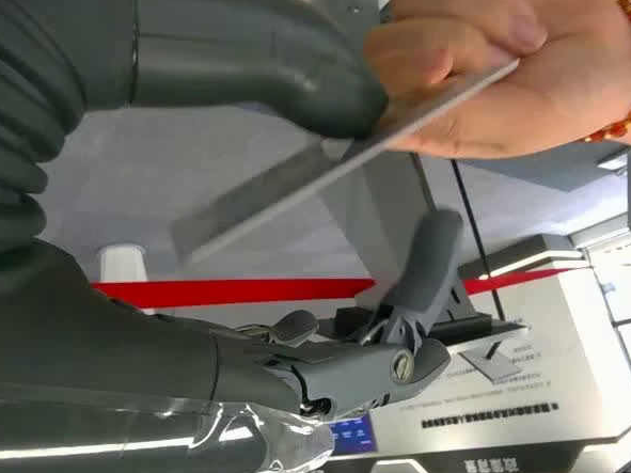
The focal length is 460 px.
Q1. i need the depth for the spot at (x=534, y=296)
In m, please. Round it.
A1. The camera sees the spot at (x=534, y=296) at a depth of 5.12 meters.

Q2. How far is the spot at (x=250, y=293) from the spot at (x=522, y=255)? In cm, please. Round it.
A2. The spot at (x=250, y=293) and the spot at (x=522, y=255) sit about 508 centimeters from each other.

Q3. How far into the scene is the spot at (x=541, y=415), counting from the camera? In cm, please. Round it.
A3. The range from the camera to the spot at (x=541, y=415) is 488 centimeters.

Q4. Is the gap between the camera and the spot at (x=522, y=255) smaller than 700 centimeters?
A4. Yes

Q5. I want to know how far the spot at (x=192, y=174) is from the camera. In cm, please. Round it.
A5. The camera is separated from the spot at (x=192, y=174) by 219 centimeters.

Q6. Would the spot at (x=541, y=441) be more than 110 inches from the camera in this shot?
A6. Yes

